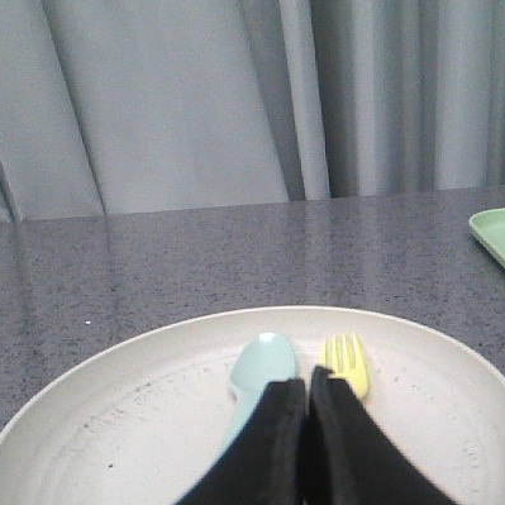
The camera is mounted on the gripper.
In this photo, the way the pale blue spoon near (267, 360) must go, left or right, to reach the plate near (106, 448) is left.
The sideways direction that takes the gripper toward the yellow fork near (343, 355) is right.
For the plate near (106, 448) versus the yellow fork near (343, 355) in the camera frame, the vertical direction is down.
Sliding the pale blue spoon near (267, 360) over to the plate near (106, 448) would move it in the image in this vertical direction: down.
